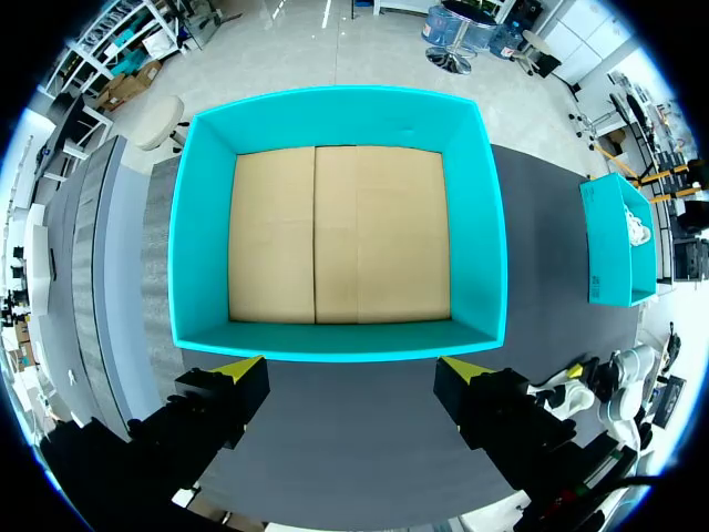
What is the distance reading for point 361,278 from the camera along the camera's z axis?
34.2 cm

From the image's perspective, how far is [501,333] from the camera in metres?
0.209

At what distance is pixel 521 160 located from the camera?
13.79 inches

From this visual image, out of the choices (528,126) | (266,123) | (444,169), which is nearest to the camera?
(266,123)

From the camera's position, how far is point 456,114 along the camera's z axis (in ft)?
0.775

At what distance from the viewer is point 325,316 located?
13.42 inches

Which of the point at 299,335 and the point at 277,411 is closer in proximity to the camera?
the point at 299,335

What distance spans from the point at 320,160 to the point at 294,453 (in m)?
0.537

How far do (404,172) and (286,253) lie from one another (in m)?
0.225

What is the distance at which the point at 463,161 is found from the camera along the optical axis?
10.70 inches

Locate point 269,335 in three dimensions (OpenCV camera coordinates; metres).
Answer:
(-0.103, 0.078, 0.269)

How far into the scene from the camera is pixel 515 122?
3.292 feet

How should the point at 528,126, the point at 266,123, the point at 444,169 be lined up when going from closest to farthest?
the point at 266,123 < the point at 444,169 < the point at 528,126

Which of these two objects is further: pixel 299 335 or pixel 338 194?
pixel 338 194

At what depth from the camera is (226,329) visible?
0.927 ft

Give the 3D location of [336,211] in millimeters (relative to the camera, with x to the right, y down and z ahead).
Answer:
(-25, -91, 343)

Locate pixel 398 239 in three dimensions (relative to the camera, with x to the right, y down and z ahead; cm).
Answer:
(6.8, -4.7, 34.4)

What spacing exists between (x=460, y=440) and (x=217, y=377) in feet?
1.599

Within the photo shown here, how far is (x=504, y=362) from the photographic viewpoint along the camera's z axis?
347mm

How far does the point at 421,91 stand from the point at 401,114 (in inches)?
1.96

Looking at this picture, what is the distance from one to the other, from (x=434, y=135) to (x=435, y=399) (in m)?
0.432

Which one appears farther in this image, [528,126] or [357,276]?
[528,126]

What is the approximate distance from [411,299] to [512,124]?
58.83 inches
